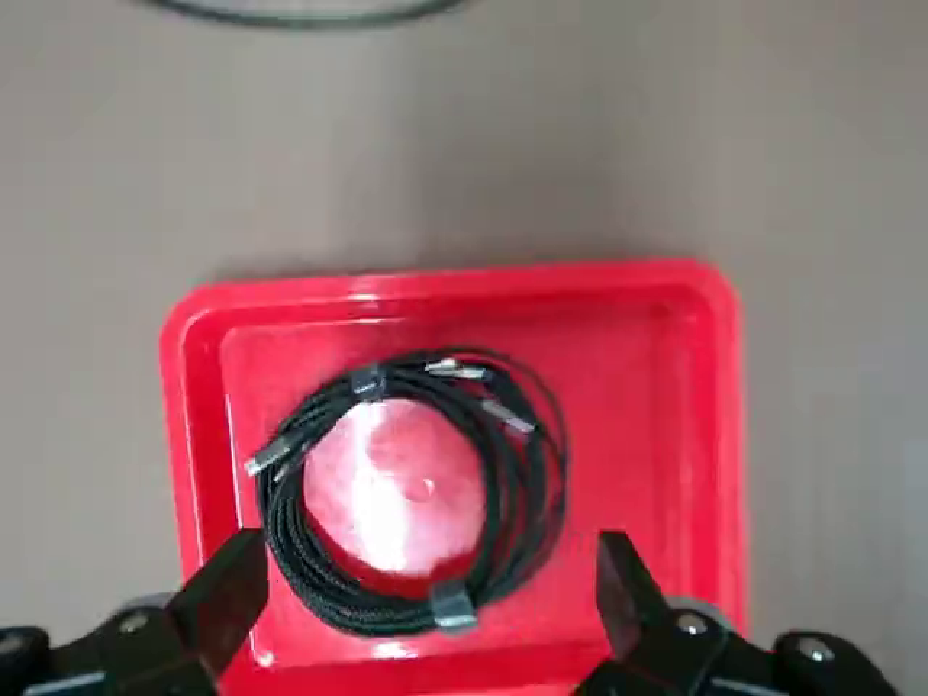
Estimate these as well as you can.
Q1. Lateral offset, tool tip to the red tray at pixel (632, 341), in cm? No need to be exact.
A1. right: 11 centimetres

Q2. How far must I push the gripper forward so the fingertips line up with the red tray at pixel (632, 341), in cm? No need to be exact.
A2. around 22 centimetres

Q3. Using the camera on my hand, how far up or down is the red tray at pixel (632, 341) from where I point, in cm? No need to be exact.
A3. up: 3 centimetres

